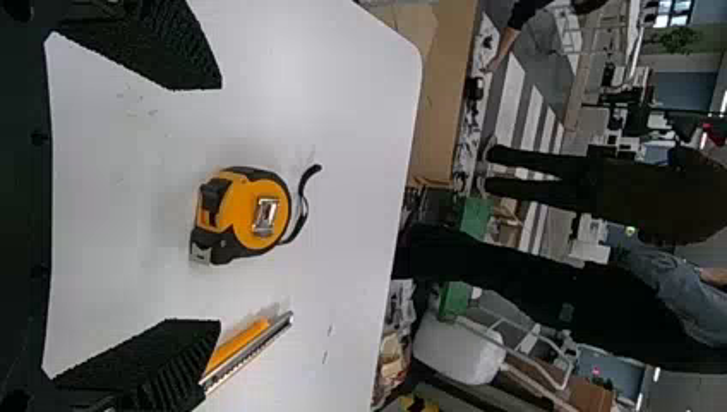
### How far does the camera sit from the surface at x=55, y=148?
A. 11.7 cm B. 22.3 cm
B

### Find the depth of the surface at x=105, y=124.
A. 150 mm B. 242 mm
B

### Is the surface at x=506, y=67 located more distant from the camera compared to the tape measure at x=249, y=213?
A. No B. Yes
B

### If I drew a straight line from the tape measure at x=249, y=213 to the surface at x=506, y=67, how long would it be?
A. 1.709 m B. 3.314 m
B

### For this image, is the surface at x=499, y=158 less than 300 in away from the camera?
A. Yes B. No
A

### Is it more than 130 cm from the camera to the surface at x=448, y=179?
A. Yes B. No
A

